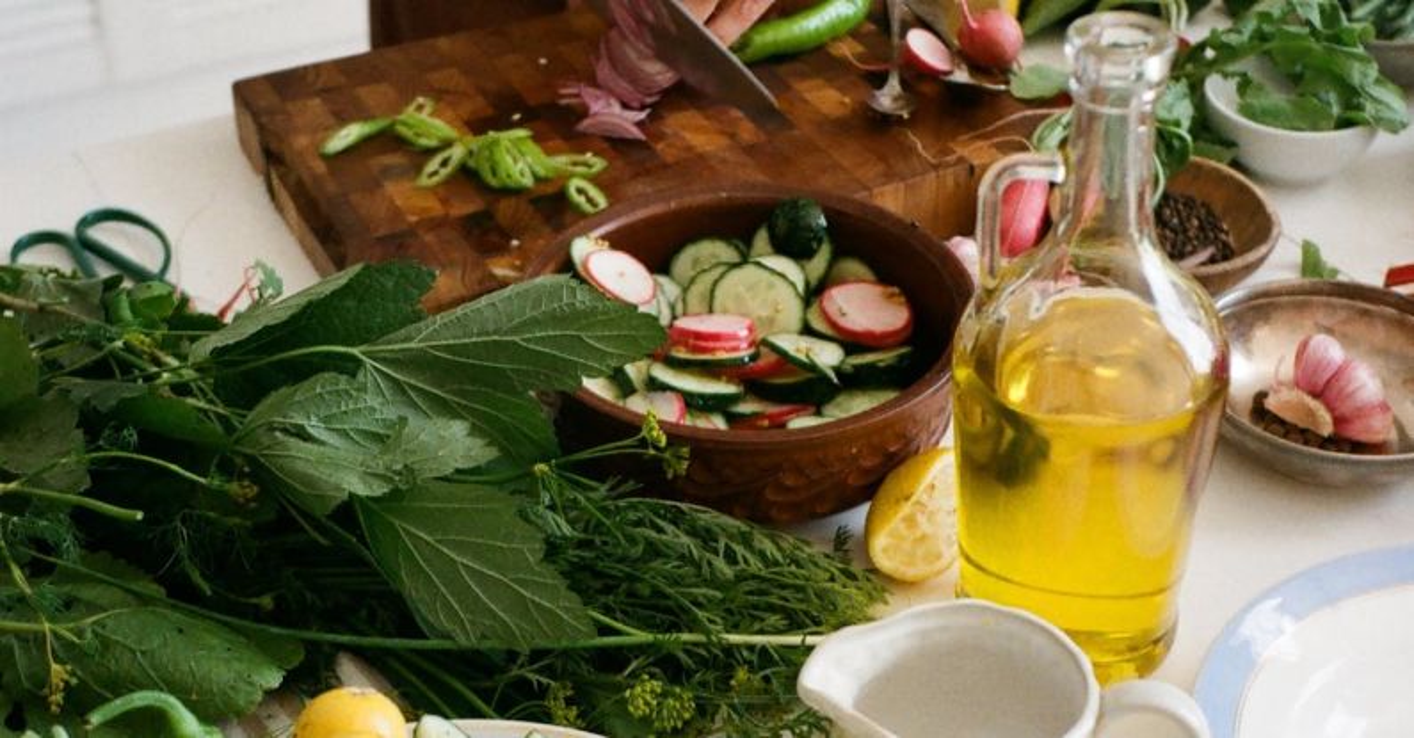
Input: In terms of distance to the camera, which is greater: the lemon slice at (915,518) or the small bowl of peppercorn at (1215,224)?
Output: I'd go with the small bowl of peppercorn.
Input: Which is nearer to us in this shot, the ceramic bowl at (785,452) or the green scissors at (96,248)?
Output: The ceramic bowl is closer to the camera.
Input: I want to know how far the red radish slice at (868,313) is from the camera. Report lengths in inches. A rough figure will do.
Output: Close to 58in.
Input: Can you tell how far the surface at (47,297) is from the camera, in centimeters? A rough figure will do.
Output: The camera is 142cm from the surface at (47,297).
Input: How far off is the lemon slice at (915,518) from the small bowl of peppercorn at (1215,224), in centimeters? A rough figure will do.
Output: It's about 36cm.
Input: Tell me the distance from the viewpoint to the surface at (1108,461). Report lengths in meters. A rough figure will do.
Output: I'd say 1.27m.
